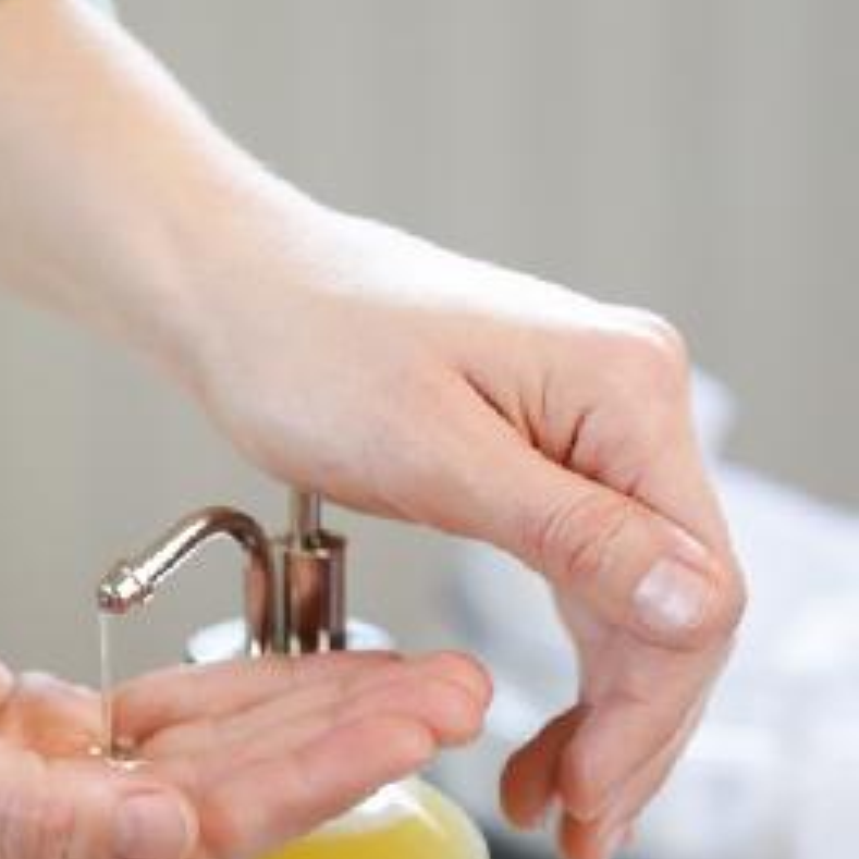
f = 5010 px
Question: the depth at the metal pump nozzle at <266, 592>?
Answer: around 93 centimeters

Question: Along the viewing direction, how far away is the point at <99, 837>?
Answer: around 85 centimeters

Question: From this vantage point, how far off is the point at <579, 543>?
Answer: around 90 centimeters

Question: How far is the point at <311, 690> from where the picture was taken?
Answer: around 89 centimeters

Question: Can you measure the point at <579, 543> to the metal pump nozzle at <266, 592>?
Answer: around 6 centimeters

